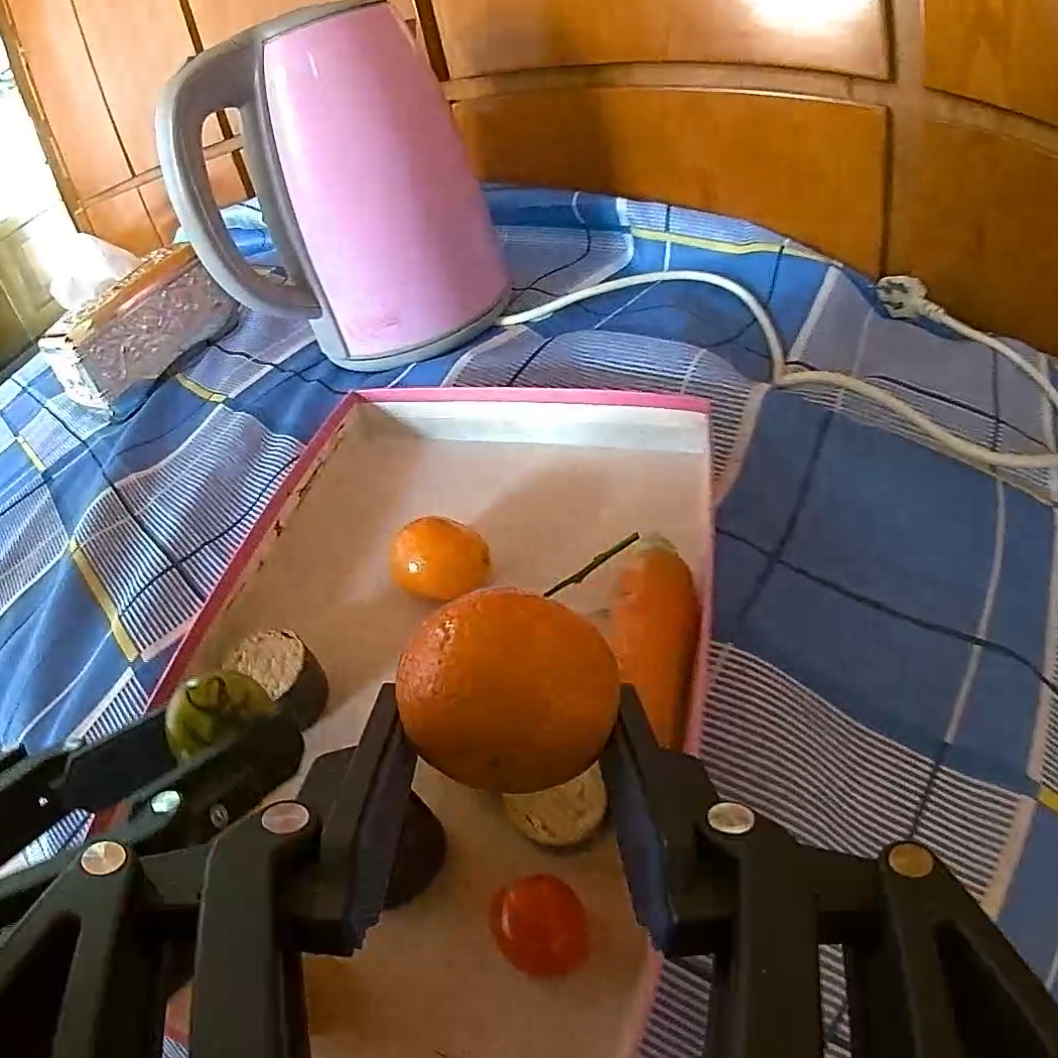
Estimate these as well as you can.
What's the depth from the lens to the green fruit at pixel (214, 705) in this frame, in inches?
Close to 5.7 in.
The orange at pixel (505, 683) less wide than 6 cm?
yes
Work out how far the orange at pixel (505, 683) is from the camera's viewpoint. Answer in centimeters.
Depth: 9.6 cm.
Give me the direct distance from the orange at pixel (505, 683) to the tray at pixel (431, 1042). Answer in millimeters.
134 mm
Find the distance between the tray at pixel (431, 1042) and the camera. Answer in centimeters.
About 13.6 cm.
